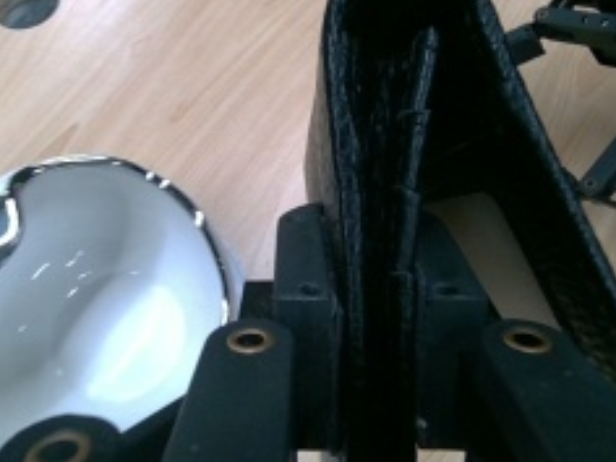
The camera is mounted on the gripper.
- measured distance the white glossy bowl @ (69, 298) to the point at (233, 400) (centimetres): 26
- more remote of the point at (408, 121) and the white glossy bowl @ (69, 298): white glossy bowl @ (69, 298)
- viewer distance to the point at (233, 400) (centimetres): 6
